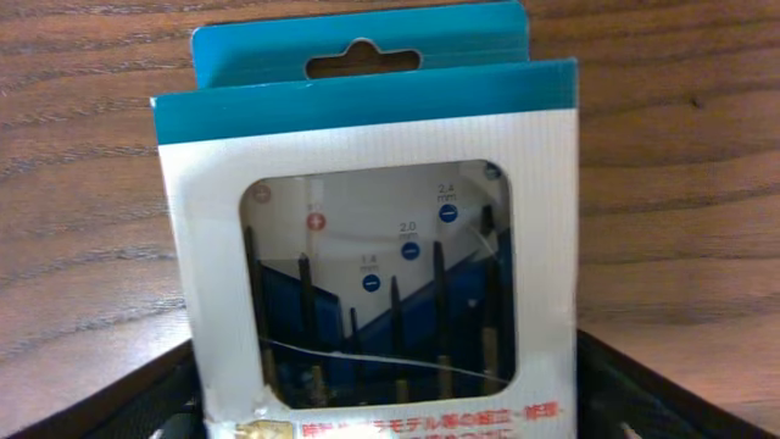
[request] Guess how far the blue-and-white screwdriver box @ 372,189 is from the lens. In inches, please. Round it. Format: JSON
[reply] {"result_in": 3}
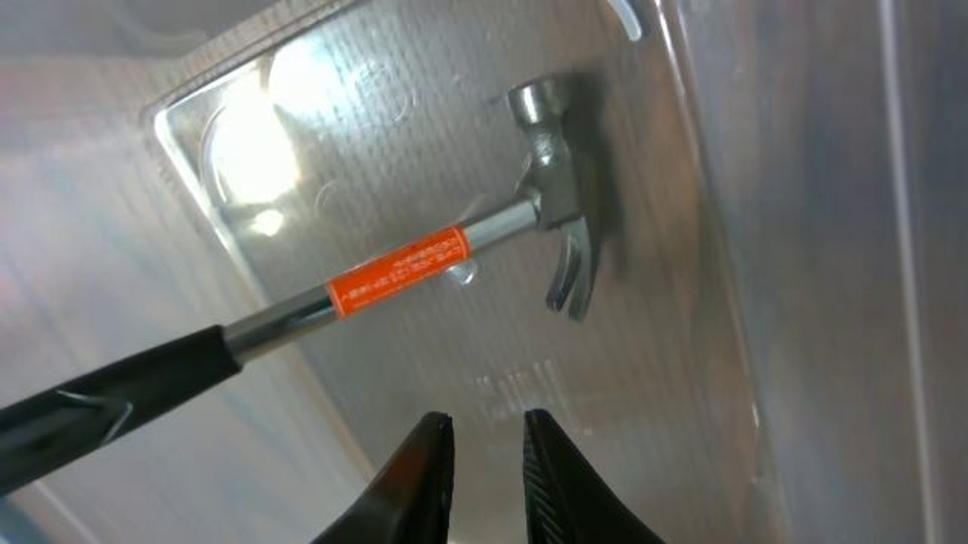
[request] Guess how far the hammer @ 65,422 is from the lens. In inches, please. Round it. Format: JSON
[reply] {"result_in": 4}
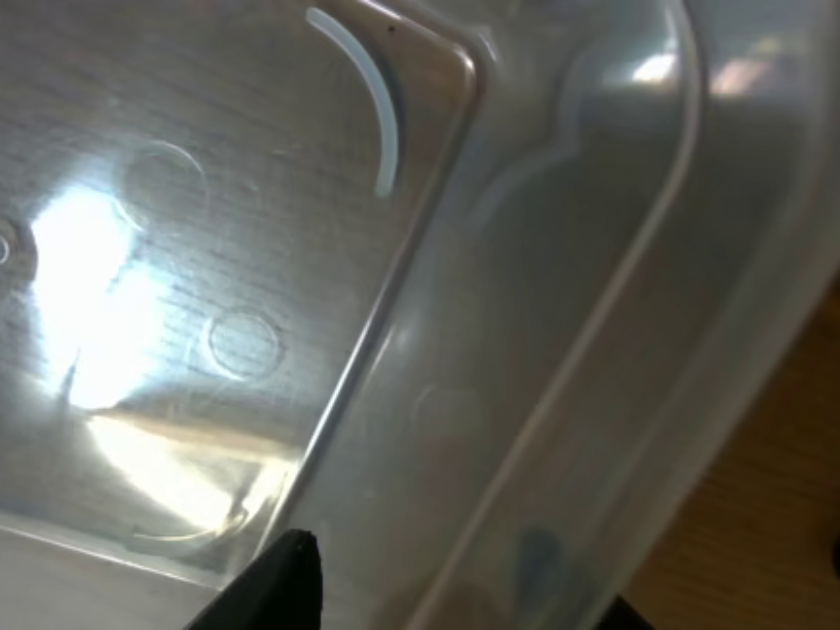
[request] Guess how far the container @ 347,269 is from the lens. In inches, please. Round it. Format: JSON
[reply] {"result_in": 6}
